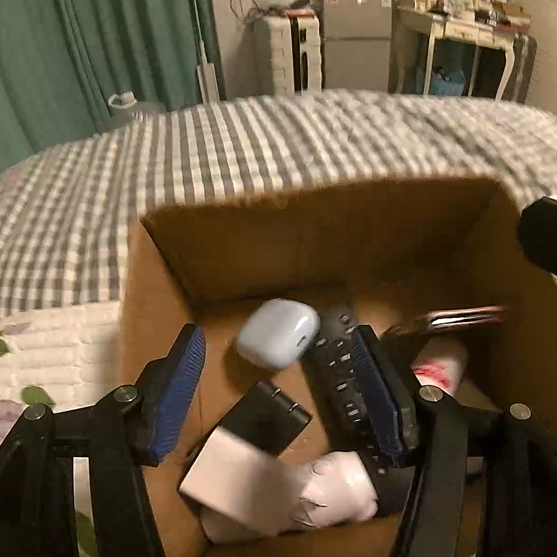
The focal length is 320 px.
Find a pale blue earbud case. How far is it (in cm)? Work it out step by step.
Location: (278, 334)
Endpoints: (255, 365), (299, 302)
Apparent size = √((299 − 255)² + (365 − 302)²) = 77 px
Actual size ≈ 4.8 cm
Depth = focal length × actual size ÷ apparent size = 320 × 4.8 ÷ 77 = 19.9 cm
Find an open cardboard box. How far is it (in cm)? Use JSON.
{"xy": [236, 247], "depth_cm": 18.5}
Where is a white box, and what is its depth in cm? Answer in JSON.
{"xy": [230, 473], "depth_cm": 12.9}
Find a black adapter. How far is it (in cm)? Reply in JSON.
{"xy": [265, 423], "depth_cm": 15.5}
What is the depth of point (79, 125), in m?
1.603
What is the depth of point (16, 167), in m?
0.376
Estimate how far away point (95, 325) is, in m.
0.215
